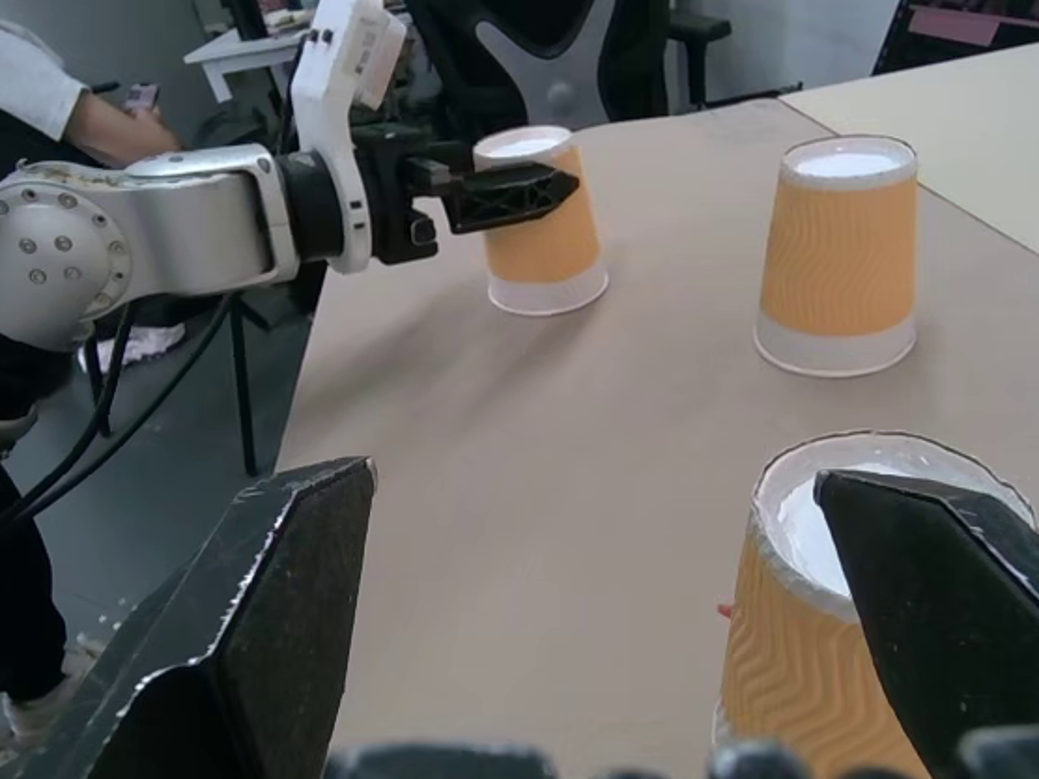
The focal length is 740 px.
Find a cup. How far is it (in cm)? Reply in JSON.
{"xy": [839, 271], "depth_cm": 30.2}
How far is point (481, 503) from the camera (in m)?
0.298
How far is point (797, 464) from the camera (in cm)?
15.8
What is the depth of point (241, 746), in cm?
6.1
